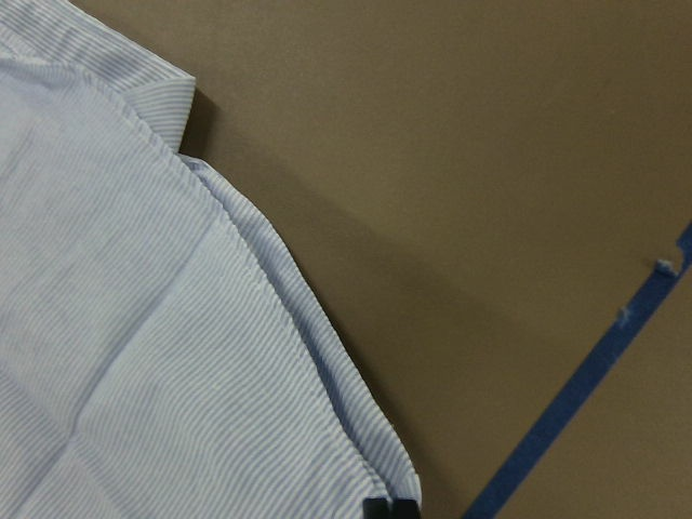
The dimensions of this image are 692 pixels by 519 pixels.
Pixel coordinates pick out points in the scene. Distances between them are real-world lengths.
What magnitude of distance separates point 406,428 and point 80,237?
0.168 metres

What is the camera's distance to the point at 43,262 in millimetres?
231

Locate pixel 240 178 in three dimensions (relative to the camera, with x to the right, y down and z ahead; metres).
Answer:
(-0.051, -0.038, 0.240)

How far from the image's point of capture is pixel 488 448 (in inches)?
8.25

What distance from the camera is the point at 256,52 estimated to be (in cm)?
24.4

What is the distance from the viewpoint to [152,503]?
0.641 ft

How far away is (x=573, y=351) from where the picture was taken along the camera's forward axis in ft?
0.678

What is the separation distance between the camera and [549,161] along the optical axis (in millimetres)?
215

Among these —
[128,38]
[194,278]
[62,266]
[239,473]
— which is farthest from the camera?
[128,38]

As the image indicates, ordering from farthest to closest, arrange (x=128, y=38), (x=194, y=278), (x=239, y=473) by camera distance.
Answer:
(x=128, y=38) > (x=194, y=278) > (x=239, y=473)

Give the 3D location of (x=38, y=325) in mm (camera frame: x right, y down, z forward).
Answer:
(-141, 31, 227)

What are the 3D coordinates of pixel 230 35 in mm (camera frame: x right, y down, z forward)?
(-58, -110, 247)

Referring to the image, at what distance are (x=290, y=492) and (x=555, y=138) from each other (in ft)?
0.578

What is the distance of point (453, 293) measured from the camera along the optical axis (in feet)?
0.713

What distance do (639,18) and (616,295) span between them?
0.392ft

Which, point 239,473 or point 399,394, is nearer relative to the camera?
point 239,473

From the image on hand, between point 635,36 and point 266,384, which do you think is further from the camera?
point 635,36

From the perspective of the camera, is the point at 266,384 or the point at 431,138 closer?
the point at 266,384

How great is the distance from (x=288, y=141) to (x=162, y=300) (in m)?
0.092

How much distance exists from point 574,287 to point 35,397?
0.242 metres

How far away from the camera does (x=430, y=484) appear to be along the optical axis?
21.2 centimetres

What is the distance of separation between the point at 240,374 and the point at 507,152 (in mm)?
145

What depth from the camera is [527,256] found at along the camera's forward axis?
0.213m
